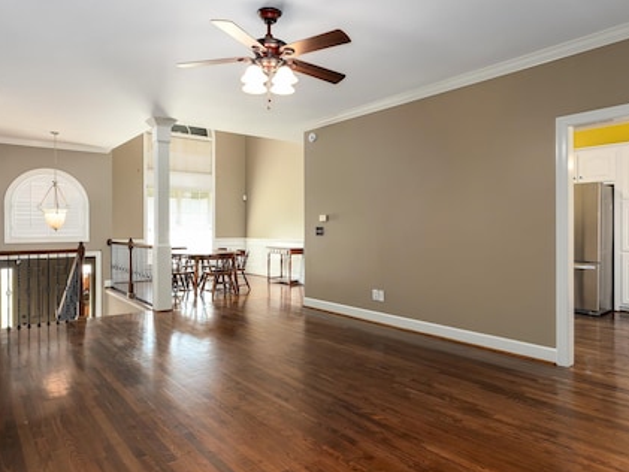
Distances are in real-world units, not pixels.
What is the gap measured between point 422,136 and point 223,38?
247 cm

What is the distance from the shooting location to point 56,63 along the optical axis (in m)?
4.09

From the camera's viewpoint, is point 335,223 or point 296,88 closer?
point 296,88

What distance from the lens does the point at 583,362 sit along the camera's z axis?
159 inches

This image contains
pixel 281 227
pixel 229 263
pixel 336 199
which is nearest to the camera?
pixel 336 199

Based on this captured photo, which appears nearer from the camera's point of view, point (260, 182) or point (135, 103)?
point (135, 103)

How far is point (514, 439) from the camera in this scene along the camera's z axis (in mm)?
2576

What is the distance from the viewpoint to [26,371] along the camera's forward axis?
3732 mm

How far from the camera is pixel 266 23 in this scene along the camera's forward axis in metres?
3.06

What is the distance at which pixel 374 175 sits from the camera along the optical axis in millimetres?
5602

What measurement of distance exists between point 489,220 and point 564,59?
1539 millimetres

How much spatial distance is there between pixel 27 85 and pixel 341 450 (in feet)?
16.2

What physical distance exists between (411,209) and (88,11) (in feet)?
11.9

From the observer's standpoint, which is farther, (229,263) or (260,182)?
(260,182)

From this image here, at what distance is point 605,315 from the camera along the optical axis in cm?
608

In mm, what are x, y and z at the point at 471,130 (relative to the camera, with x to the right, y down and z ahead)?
(1589, -1070, 4525)

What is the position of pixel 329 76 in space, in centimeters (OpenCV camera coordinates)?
(11, -119, 329)

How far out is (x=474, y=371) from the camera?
12.4 ft

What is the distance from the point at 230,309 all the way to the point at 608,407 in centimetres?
476

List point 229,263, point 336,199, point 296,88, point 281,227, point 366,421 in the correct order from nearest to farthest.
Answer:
point 366,421
point 296,88
point 336,199
point 229,263
point 281,227

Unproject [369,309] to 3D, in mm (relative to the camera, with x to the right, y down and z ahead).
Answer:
(703, 949, 5698)

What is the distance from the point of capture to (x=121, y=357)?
163 inches

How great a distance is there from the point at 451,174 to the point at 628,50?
1.76 m
